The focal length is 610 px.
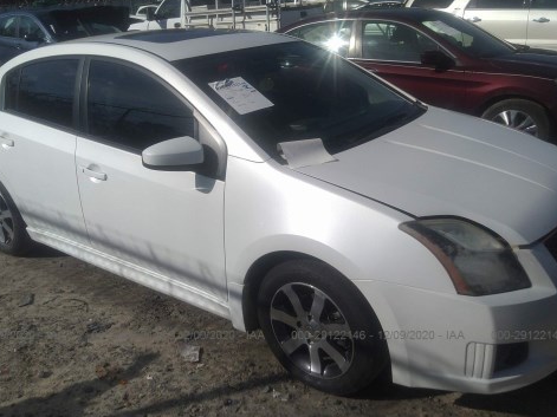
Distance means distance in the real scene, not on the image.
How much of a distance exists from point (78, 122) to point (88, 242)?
74 cm

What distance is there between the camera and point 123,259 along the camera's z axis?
11.7 ft

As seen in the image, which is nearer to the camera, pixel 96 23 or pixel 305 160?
pixel 305 160

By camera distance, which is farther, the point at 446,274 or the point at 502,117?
the point at 502,117

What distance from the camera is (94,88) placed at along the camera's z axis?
3.58m

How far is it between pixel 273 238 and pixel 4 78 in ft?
8.89

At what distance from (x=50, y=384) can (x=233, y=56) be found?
202 centimetres

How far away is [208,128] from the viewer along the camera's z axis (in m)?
3.00

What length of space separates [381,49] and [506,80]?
135cm

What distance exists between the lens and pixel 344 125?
10.9ft

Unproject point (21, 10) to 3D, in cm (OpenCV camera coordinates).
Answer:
(-467, -362, 1104)

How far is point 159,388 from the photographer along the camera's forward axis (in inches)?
119

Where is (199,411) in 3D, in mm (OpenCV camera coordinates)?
(-366, 938, 2847)

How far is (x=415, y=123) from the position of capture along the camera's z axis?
352 cm

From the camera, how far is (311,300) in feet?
9.05

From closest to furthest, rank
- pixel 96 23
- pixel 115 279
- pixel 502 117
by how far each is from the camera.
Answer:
1. pixel 115 279
2. pixel 502 117
3. pixel 96 23

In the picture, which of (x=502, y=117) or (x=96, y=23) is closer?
(x=502, y=117)

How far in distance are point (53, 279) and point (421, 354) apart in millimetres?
2756

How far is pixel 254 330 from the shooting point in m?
3.15

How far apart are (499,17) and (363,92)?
19.4 ft

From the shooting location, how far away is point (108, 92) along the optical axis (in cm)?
351

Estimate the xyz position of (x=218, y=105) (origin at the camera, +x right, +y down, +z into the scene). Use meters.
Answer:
(-0.30, -0.52, 3.05)

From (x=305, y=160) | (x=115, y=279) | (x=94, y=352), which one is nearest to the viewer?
(x=305, y=160)
